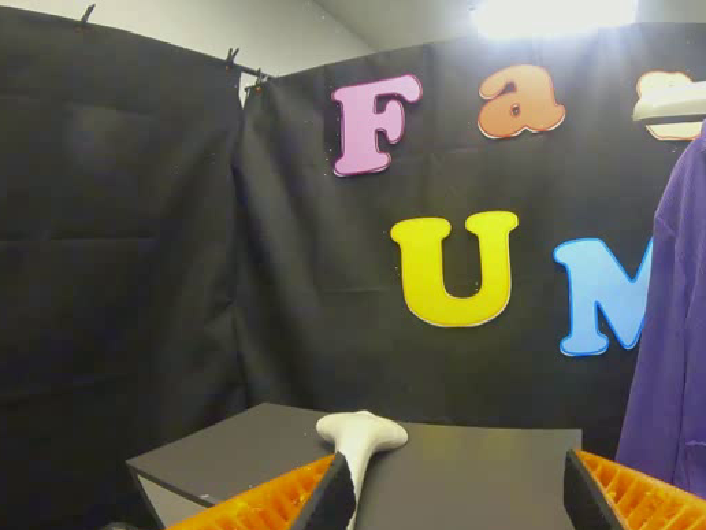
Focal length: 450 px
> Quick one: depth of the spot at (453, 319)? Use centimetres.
105.2 cm
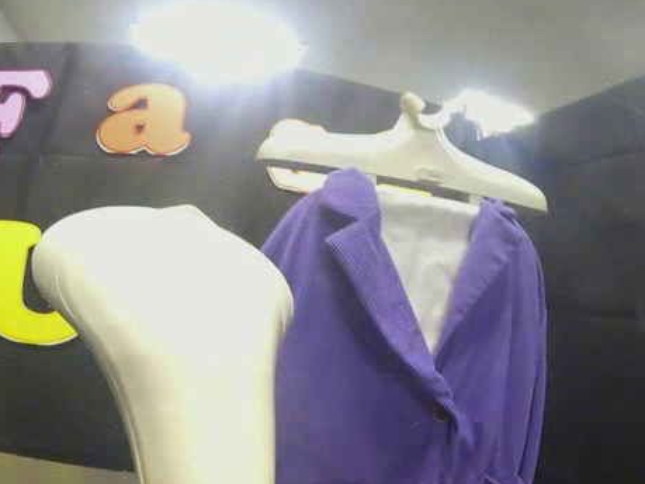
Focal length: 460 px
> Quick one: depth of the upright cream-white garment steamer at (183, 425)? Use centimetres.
10.6 cm
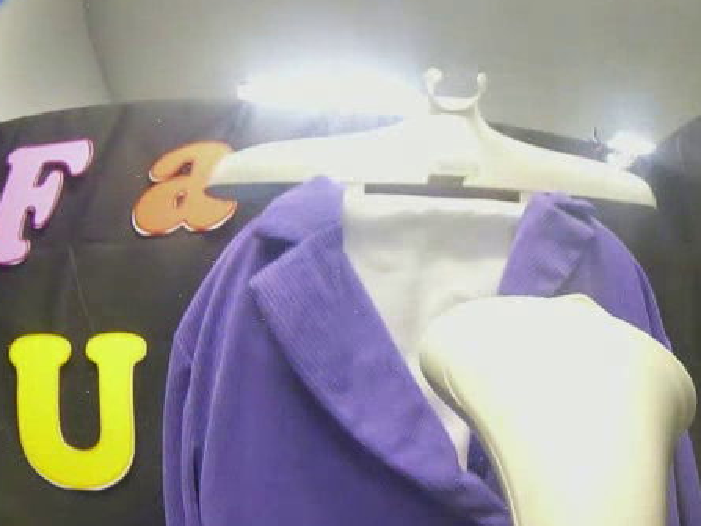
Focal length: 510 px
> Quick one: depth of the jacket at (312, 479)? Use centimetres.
28.2 cm
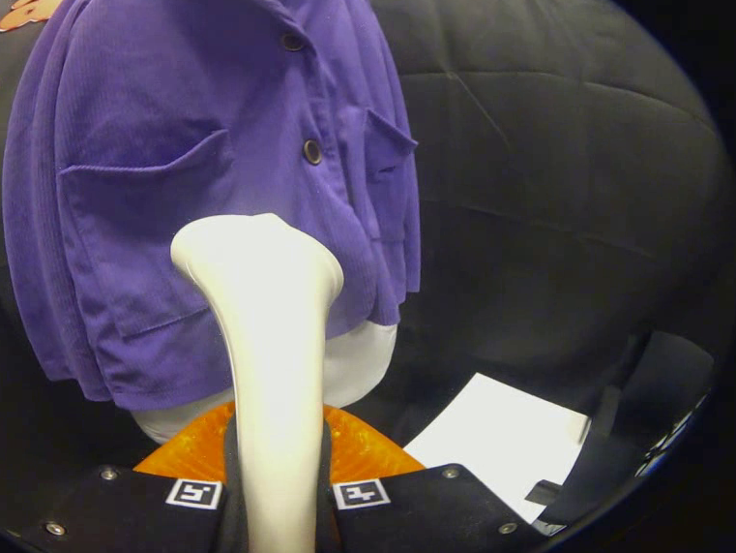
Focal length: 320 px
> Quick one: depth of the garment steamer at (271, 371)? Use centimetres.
11.3 cm
